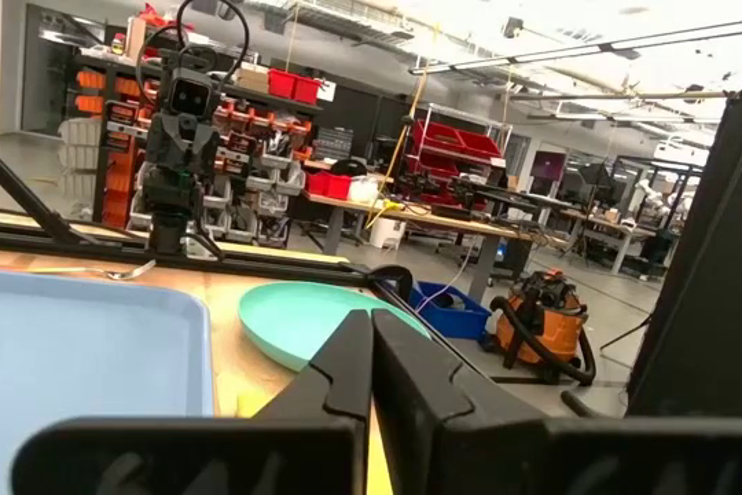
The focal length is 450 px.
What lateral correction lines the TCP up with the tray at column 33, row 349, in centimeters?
Looks like 28.8 centimeters left.
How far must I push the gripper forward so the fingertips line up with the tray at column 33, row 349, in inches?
That'd be 10.4 inches.
